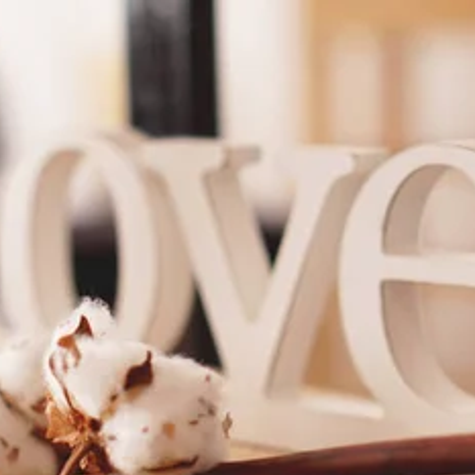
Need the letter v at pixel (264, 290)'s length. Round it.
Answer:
10 centimetres
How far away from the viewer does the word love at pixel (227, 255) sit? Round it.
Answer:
70 centimetres
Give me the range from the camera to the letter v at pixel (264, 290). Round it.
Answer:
70 centimetres
